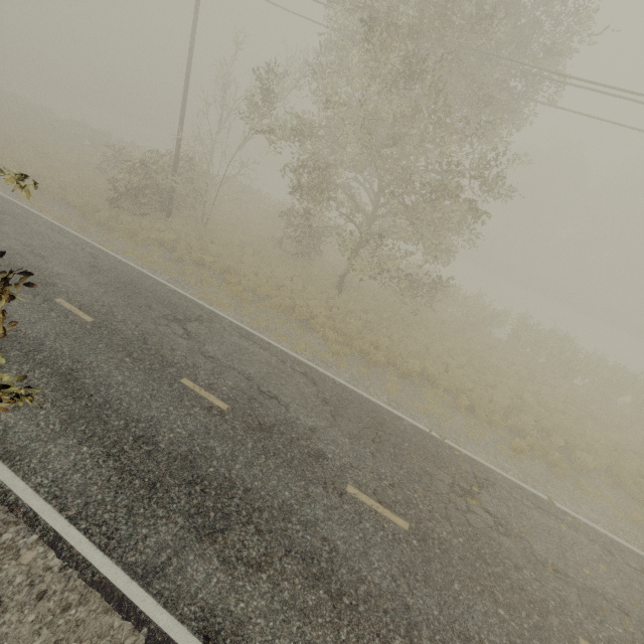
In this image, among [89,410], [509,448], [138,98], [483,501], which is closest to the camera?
[89,410]

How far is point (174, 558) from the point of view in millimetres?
5285

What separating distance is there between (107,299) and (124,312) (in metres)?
0.92

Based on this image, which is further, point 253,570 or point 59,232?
point 59,232

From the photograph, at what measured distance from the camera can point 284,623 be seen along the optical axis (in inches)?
197

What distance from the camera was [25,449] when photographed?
19.7 ft

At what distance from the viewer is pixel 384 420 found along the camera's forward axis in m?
9.81

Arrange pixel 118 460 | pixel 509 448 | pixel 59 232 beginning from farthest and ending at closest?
pixel 59 232 → pixel 509 448 → pixel 118 460

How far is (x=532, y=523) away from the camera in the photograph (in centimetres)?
815

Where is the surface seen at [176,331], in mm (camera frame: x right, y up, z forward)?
(-4621, -304, 10234)

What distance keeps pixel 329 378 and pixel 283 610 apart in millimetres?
6307

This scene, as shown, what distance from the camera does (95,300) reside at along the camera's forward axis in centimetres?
1028

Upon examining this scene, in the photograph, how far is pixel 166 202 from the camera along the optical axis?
66.3 feet

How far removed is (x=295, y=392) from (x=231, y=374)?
1917 mm

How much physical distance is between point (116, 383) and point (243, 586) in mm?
5291

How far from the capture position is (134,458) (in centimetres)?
644

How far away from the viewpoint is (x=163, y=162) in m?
19.5

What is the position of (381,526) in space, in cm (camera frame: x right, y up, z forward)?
(126, -431, 678)

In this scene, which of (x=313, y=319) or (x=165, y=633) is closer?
(x=165, y=633)

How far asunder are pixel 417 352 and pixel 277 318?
21.0ft

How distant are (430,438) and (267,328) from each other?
693cm

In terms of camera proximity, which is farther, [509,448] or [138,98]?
[138,98]

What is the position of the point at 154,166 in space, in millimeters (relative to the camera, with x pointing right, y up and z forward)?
(-9366, 8691, 18000)
